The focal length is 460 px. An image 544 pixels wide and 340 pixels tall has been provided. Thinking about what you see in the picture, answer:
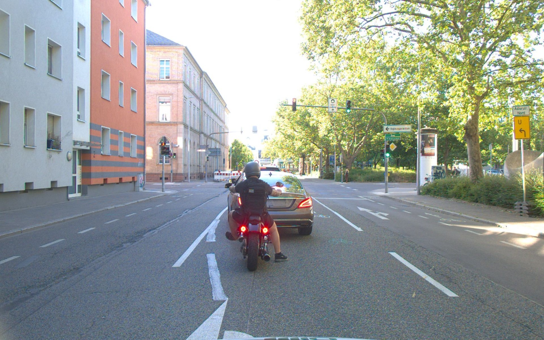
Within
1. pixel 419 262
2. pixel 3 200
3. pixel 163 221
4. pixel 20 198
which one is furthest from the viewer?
pixel 20 198

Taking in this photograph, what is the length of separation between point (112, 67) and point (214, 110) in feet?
164

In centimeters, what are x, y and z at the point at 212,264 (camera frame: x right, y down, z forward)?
(-102, 146, 722)

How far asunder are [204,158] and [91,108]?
41.4 meters

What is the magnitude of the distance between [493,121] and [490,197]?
1018cm

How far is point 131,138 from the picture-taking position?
93.5 ft

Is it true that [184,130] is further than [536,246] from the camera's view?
Yes

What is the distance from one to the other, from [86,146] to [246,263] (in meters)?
16.6

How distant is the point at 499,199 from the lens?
57.4ft

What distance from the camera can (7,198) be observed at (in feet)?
49.6

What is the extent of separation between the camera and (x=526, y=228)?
40.2 ft

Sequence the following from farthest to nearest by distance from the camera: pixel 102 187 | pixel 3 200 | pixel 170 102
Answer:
1. pixel 170 102
2. pixel 102 187
3. pixel 3 200

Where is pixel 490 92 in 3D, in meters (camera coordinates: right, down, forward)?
(9.99, -3.34, 21.34)

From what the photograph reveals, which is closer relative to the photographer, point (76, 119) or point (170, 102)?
point (76, 119)

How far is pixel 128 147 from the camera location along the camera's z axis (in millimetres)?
27606

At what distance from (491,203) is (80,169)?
18.2m

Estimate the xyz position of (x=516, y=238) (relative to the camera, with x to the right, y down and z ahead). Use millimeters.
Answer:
(5662, 1608, 10776)

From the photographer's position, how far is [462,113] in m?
22.1

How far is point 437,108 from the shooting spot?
52.5 m

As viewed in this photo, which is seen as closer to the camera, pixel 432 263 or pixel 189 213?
pixel 432 263

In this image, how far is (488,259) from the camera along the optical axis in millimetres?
8054

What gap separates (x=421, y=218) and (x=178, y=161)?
3643 centimetres

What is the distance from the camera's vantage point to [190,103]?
53.5m
